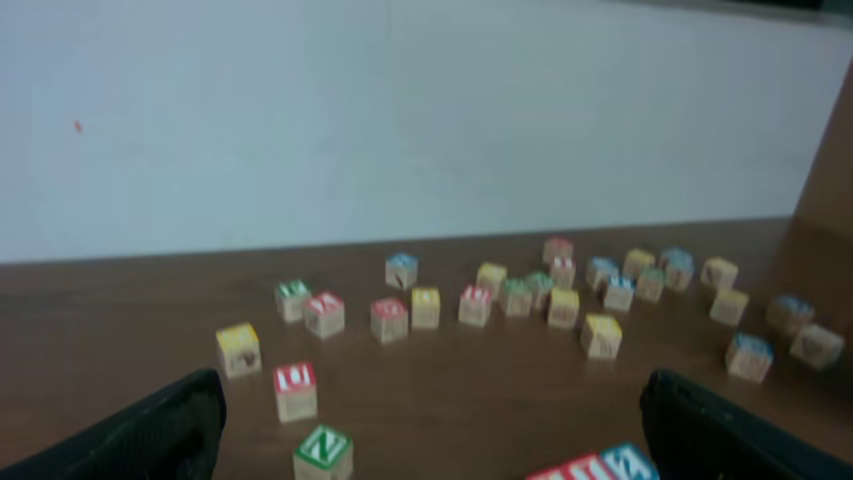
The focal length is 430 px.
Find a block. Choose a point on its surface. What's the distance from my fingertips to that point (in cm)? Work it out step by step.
Where the fingertips would meet: at (425, 393), depth ≈ 9.5 cm
Block: at (324, 452), depth ≈ 28.4 cm
Forward = object depth - fingertip depth = 28.4 - 9.5 = 18.9 cm
Right of the fingertips ≈ -6.9 cm
Down from the fingertips ≈ 10.6 cm
Straight-line distance = √(forward² + right² + down²) = √(18.9² + (-6.9)² + 10.6²) = 22.7 cm
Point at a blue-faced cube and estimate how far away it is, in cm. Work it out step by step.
Location: (401, 264)
Opposite edges: (401, 254), (401, 288)
Span in pixels = 288 - 254 = 34 px
Real span ≈ 4.3 cm
Distance = focal length × real span / span in pixels = 430 × 4.3 / 34 = 54.4 cm
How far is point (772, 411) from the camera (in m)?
0.389
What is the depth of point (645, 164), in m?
0.748
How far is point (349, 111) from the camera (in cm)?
57.2
